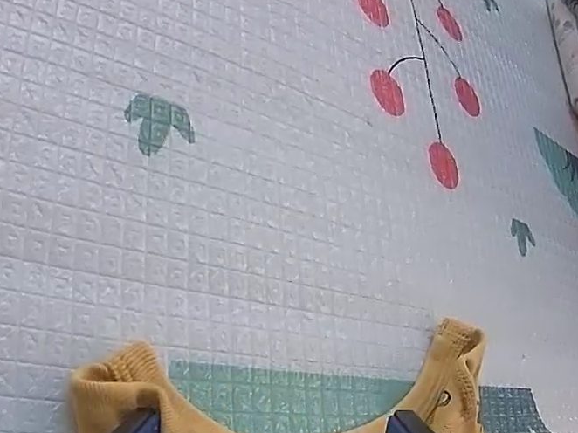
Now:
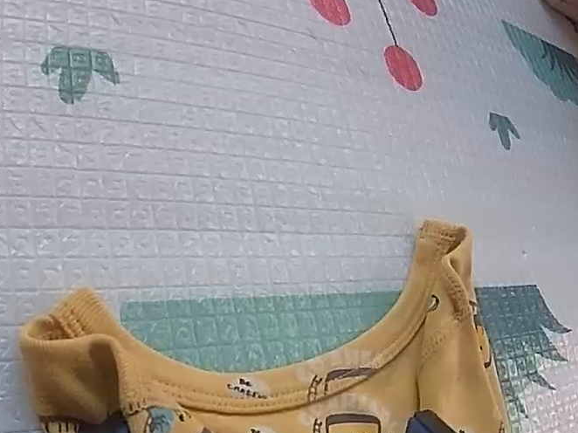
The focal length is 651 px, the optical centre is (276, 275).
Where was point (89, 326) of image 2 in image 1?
[139, 374]
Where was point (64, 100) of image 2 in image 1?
[141, 151]
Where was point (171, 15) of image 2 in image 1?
[247, 81]
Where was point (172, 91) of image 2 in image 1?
[240, 159]
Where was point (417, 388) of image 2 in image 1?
out of view
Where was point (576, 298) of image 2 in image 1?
[563, 406]
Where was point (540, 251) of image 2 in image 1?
[538, 358]
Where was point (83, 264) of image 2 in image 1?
[140, 318]
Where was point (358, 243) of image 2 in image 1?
[383, 332]
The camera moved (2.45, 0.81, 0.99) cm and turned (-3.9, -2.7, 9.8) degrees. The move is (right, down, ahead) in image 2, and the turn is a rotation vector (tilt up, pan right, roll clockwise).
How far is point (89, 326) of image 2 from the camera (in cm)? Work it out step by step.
In image 1: (139, 374)
Lens distortion: too large to triangulate
Estimated depth ≈ 15.9 cm
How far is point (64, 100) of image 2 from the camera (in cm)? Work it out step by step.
In image 1: (141, 151)
Lens distortion: too large to triangulate
Estimated depth ≈ 18.4 cm
